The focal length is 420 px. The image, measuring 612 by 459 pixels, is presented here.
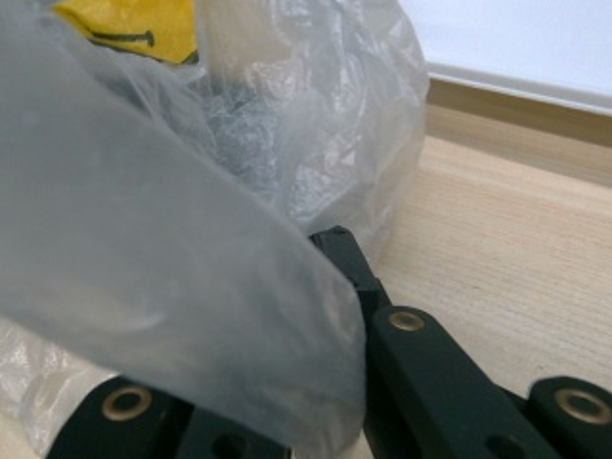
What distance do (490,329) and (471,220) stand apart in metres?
0.04

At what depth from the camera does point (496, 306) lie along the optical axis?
0.14m

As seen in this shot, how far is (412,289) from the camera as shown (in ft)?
0.47

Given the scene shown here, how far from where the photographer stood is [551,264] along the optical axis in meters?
0.14

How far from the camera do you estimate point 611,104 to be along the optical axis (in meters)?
0.14

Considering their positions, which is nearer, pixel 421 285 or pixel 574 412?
pixel 574 412

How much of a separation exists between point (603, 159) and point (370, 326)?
0.433 ft

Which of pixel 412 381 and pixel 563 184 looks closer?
pixel 412 381

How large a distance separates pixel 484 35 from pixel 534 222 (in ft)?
0.34

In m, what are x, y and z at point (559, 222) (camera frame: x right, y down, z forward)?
(0.086, -0.002, 0.148)

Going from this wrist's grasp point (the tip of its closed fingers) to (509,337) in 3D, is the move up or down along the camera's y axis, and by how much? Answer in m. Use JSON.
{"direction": "down", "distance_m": 0.027}

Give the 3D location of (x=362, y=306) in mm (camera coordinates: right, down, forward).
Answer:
(10, 15, 79)

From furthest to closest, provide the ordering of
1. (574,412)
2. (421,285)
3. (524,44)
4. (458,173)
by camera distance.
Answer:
(524,44) → (458,173) → (421,285) → (574,412)

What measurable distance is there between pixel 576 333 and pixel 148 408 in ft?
0.41

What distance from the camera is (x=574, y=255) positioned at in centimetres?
14.1

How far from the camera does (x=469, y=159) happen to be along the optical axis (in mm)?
167

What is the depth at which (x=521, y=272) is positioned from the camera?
0.463 ft

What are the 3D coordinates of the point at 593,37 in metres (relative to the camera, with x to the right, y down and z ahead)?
(0.123, -0.083, 0.188)

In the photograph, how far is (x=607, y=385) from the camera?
121mm

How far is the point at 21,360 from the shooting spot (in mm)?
143

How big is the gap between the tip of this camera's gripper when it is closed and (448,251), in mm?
62

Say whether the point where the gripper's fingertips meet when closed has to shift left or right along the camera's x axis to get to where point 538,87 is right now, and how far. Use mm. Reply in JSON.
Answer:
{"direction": "right", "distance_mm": 80}

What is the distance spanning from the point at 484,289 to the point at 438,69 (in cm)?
9.3

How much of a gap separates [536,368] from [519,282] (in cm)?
2.7

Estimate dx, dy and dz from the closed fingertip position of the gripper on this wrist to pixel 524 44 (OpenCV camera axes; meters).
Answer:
(0.098, -0.089, 0.080)

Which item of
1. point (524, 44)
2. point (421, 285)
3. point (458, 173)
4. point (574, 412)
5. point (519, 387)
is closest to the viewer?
point (574, 412)

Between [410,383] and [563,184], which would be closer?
[410,383]
